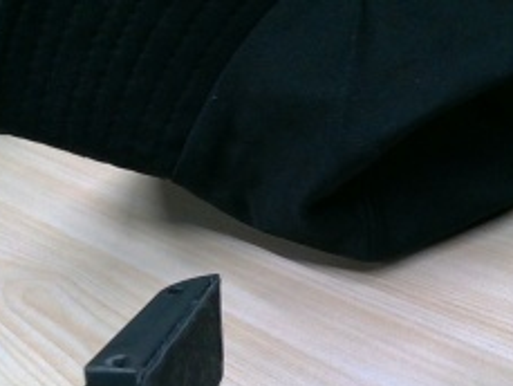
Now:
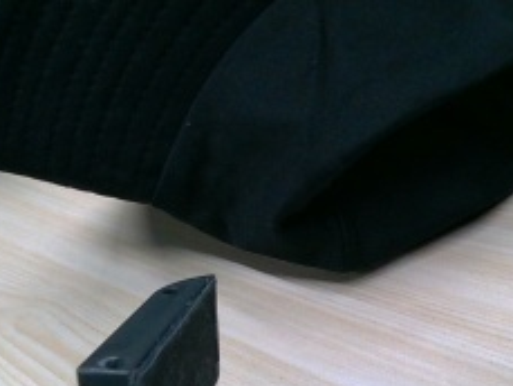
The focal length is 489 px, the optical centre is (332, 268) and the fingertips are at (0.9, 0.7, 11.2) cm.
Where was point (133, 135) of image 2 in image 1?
[154, 106]
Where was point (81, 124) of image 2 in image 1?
[100, 91]
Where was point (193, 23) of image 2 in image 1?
out of view
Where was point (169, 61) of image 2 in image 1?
[196, 29]
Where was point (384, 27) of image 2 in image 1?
[429, 5]
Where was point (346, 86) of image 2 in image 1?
[386, 66]
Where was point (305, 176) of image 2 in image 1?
[337, 159]
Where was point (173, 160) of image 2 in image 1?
[196, 134]
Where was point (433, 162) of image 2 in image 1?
[467, 152]
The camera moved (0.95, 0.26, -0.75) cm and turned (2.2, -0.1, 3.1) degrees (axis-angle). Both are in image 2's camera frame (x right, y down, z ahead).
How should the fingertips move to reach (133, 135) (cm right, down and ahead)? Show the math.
In image 1: (154, 106)
Lens distortion: small
With the camera's turn undone = (154, 106) rotated by (-2.2, 0.1, -3.1) degrees = (149, 136)
Parallax in x = 149 - 133 = 16 px
Pixels from centre = 149 - 332 = -183 px
Depth = (focal length * move right - pixels from centre * move ahead) / parallax = (489 * 0.95 - (-183) * (-0.75)) / 16 = (464.55 - 137.25) / 16 = 327.3 / 16 = 20.5 cm
Right of the camera = (x - centre x) * depth / focal length = (133 - 332) * 20.5 / 489 = -8.3 cm
Down from the camera = (y - centre y) * depth / focal length = (135 - 268) * 20.5 / 489 = -5.6 cm
From the fingertips = (right, down, depth) - fingertips = (-8.3, -5.6, 20.5) - (0.9, 0.7, 11.2) = (-9.2, -6.3, 9.3) cm
Would the fingertips close on that exact spot? no
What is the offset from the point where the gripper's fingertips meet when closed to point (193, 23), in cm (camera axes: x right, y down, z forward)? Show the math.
In image 1: out of view, so can't triangulate
Depth by eye ≈ 18.3 cm
Right of the camera ≈ -5.3 cm
Down from the camera ≈ -9.3 cm
From the fingertips = (right, down, depth) - fingertips = (-5.3, -9.3, 18.3) - (0.9, 0.7, 11.2) = (-6.2, -10.0, 7.1) cm
Would the fingertips close on that exact spot? no
